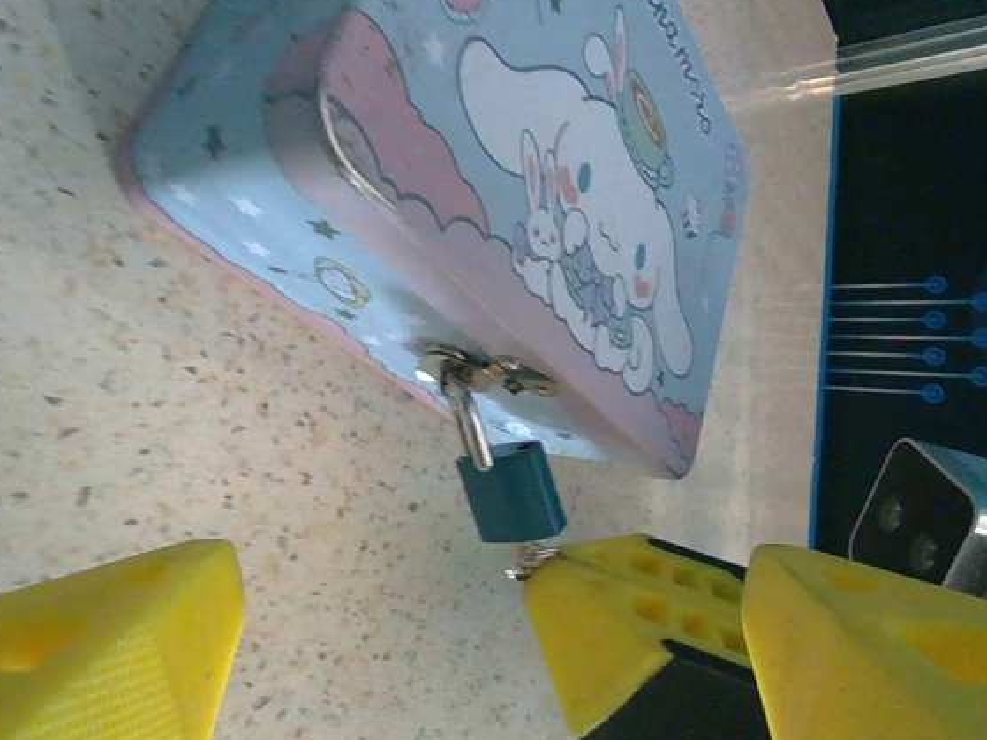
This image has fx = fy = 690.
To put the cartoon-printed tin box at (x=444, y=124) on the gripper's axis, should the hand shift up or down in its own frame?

up

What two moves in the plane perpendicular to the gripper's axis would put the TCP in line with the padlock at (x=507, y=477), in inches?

0.2 inches to the right, then 1.7 inches down

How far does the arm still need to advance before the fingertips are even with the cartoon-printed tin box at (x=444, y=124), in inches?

2.4 inches

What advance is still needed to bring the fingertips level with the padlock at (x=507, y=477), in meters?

0.074 meters

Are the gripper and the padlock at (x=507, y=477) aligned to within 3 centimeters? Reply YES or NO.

NO

